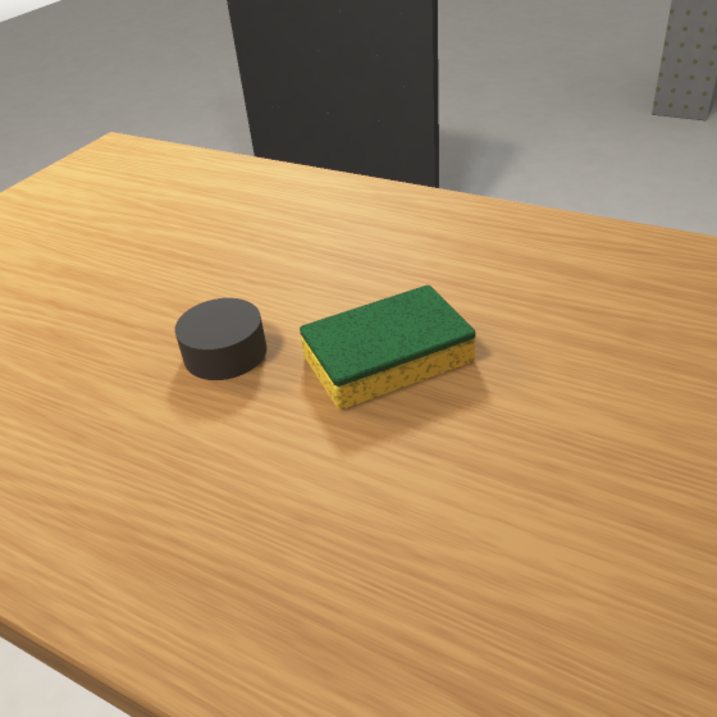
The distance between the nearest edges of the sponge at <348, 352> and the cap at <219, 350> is 28 millimeters.
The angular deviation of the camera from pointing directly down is 51°.
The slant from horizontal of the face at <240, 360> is 90°.
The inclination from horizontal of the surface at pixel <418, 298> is 0°.
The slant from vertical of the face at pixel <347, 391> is 2°.
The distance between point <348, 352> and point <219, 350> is 87 millimeters.
